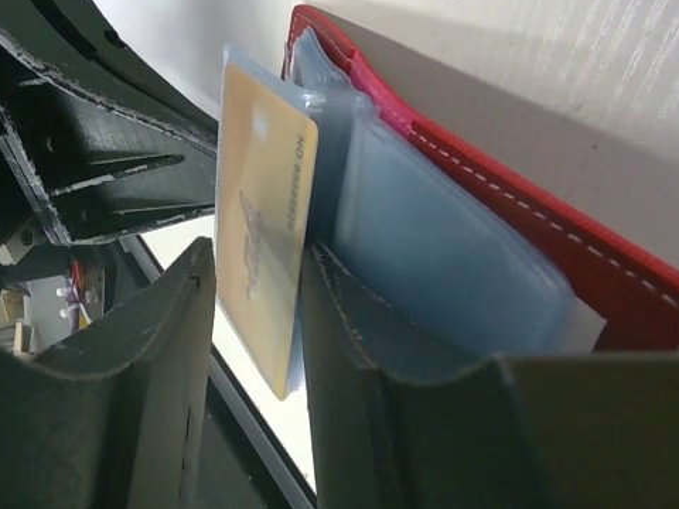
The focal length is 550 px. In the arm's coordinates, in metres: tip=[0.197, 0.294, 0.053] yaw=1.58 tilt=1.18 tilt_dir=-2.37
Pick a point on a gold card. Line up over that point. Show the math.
Gold card: pixel (268, 143)
Spot straight below the gripper: (265, 246)
Gap right in the picture: about 0.005 m
Gap up in the picture: about 0.029 m
Picture right, in the arm's axes = (cos(yaw), sin(yaw)) = (cos(1.58), sin(1.58)) = (-0.009, 1.000)
Picture up, in the arm's axes = (-sin(yaw), cos(yaw)) = (-1.000, -0.009)
Move = gap right * picture right + gap up * picture up = 0.005 * (-0.009, 1.000) + 0.029 * (-1.000, -0.009) = (-0.029, 0.005) m
Goal = tip + move = (0.197, 0.294) + (-0.029, 0.005) = (0.168, 0.299) m
Distance to move = sqrt((-0.029)^2 + 0.005^2) = 0.029 m
Lined up to begin with (within 0.02 m)? 0.029 >= 0.02, so no
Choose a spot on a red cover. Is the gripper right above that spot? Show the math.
Red cover: pixel (592, 253)
Spot straight below the gripper: (265, 246)
Gap right in the picture: about 0.067 m
Gap up in the picture: about 0.008 m
Picture right, in the arm's axes = (cos(yaw), sin(yaw)) = (cos(1.58), sin(1.58)) = (-0.009, 1.000)
Picture up, in the arm's axes = (-sin(yaw), cos(yaw)) = (-1.000, -0.009)
Move = gap right * picture right + gap up * picture up = 0.067 * (-0.009, 1.000) + 0.008 * (-1.000, -0.009) = (-0.009, 0.067) m
Goal = tip + move = (0.197, 0.294) + (-0.009, 0.067) = (0.188, 0.361) m
Distance to move = sqrt((-0.009)^2 + 0.067^2) = 0.068 m
Lined up (within 0.02 m)? 0.068 >= 0.02, so no
